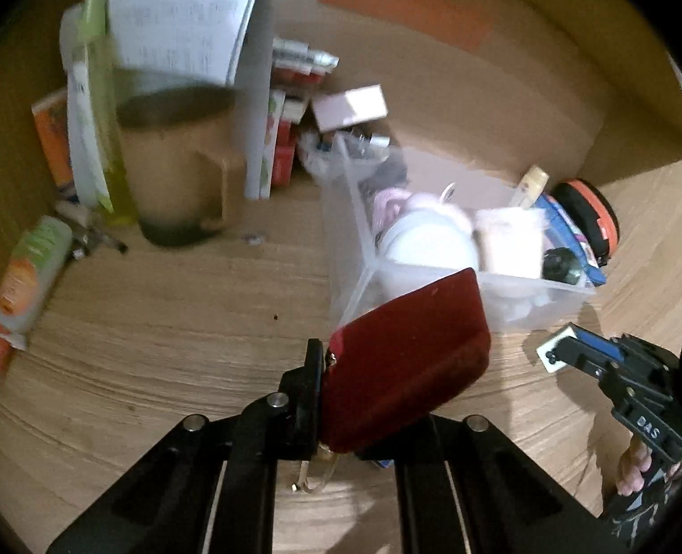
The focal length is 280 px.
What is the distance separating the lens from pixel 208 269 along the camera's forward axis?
0.191 metres

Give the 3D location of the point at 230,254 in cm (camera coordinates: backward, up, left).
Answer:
(-20.7, 1.8, 8.8)

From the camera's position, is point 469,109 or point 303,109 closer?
point 303,109

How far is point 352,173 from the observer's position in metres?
0.171

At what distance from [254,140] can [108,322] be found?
0.648 feet

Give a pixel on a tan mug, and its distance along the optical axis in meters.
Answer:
(176, 167), 0.149 meters

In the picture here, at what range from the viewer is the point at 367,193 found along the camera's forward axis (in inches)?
11.17

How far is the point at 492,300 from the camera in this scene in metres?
0.175

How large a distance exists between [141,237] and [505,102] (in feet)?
1.572

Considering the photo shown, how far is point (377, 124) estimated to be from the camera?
1.059 feet

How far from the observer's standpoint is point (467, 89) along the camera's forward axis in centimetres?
27.9

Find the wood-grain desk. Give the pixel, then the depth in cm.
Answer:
(158, 329), 15.0 cm

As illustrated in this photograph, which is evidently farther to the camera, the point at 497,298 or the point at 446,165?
the point at 446,165

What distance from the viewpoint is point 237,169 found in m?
0.150

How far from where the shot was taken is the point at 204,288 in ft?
0.591

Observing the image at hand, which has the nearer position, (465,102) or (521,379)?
(521,379)

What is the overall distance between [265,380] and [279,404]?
0.260 ft

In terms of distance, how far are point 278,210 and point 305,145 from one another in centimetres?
7.3

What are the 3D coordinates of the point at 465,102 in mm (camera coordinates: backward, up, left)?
(-295, 241, -172)
